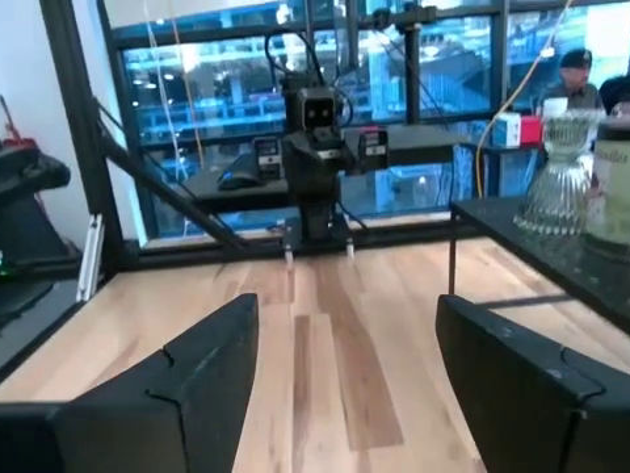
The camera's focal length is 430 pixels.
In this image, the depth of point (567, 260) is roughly 294 mm.
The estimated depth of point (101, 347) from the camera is 506 mm.
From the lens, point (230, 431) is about 80 mm away.
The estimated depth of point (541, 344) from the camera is 74 mm.
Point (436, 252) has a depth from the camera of 716 mm.
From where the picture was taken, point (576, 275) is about 273 mm away.
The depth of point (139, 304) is 620 mm.
